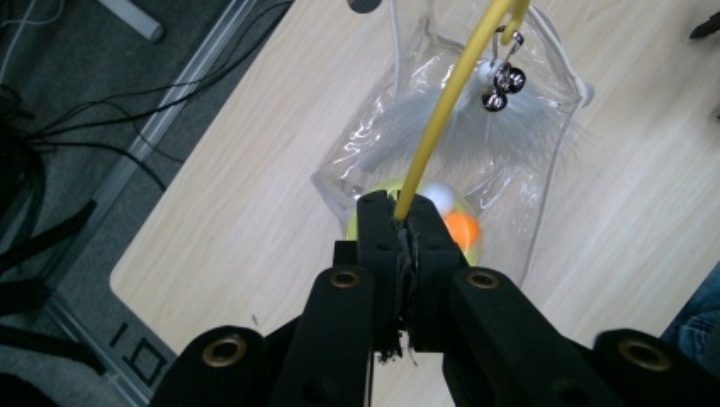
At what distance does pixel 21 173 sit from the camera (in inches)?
52.73

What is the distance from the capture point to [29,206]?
4.481 feet

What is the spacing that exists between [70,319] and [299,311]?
1.280m

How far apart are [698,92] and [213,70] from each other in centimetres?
127.4

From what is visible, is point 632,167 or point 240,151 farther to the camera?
point 240,151

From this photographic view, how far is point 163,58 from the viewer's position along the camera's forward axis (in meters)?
1.306

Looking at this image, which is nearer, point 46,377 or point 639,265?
point 639,265

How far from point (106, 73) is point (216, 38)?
45.7cm

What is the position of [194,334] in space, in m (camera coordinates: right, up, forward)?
(-0.229, -0.181, 0.507)

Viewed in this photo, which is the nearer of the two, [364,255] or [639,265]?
[364,255]

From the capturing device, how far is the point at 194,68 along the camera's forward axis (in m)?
1.277

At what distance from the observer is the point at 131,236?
1.280 m

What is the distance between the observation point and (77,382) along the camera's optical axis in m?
1.267

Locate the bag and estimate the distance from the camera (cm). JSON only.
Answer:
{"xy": [518, 170], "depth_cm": 43.8}

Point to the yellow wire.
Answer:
[442,119]

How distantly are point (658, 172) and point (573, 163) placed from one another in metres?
0.090

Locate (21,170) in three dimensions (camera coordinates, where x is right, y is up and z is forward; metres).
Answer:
(-1.234, 0.122, 1.332)

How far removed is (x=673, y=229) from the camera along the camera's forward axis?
407 mm

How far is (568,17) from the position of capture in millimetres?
445

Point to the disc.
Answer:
[461, 231]
